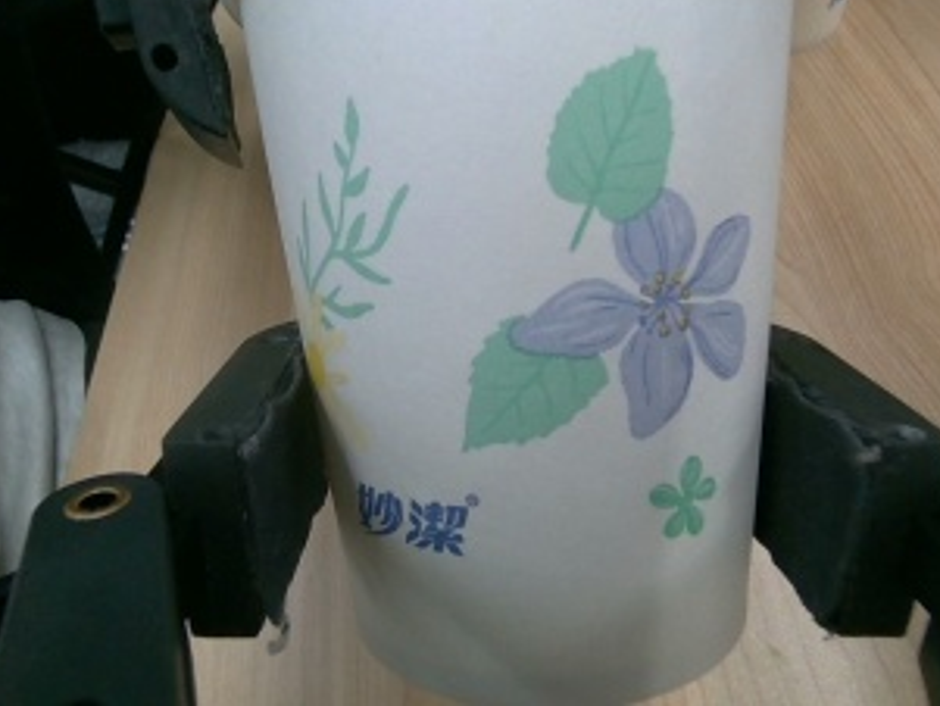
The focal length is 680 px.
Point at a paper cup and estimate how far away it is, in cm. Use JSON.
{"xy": [519, 107], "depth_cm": 6.0}
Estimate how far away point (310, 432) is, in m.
0.082
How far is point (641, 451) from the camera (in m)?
0.070
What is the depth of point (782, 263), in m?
0.227
